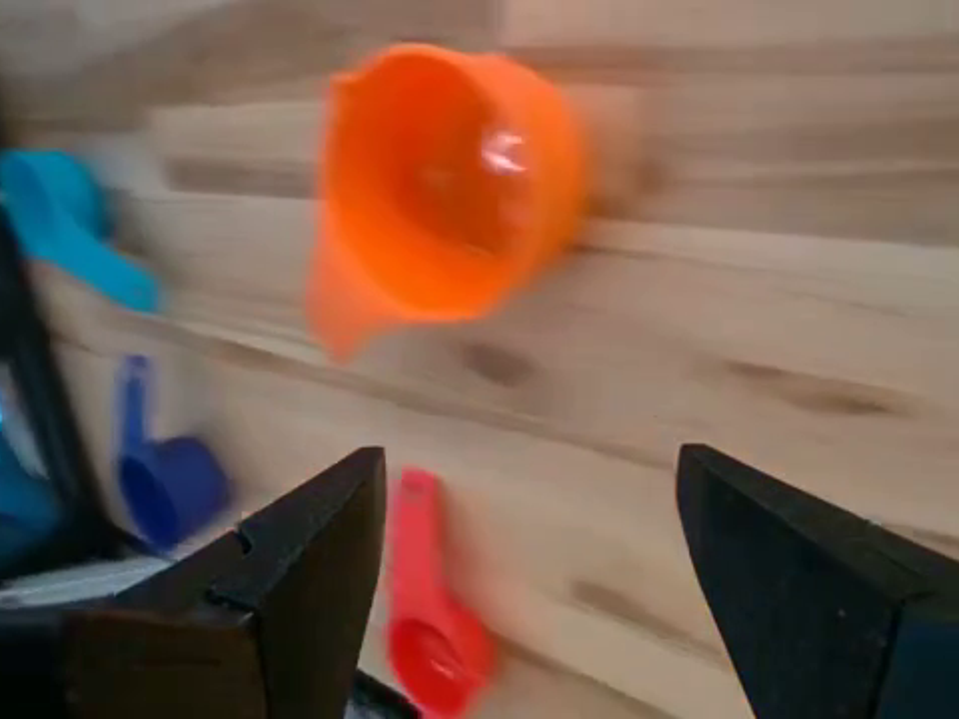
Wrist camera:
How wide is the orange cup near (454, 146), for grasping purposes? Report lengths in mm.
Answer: 85 mm
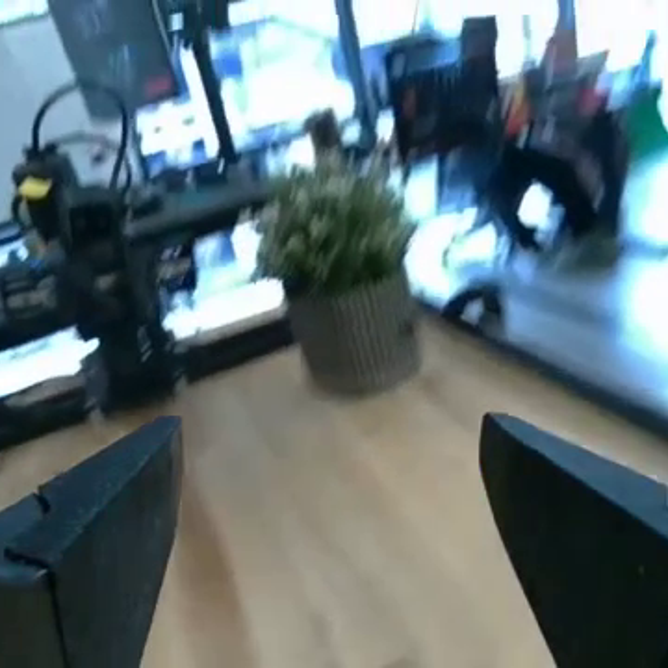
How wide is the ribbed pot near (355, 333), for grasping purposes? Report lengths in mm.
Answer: 118 mm
